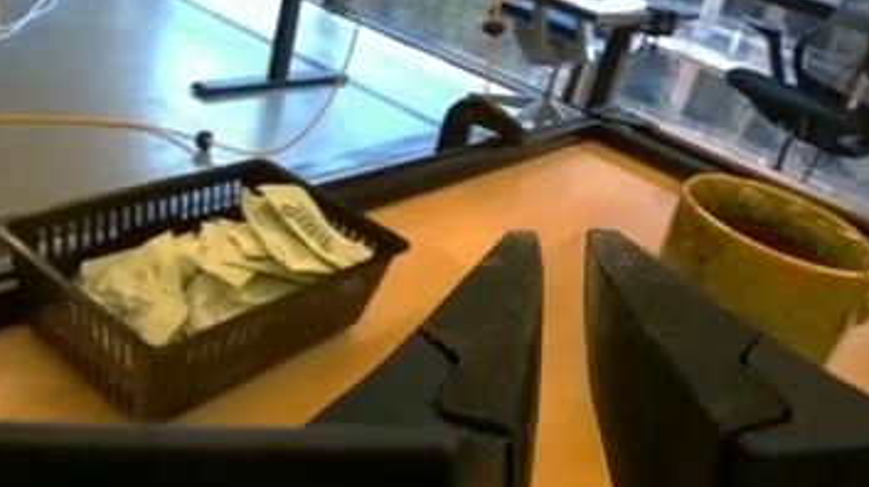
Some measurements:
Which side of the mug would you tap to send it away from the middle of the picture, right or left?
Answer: left
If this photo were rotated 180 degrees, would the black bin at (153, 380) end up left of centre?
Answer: no
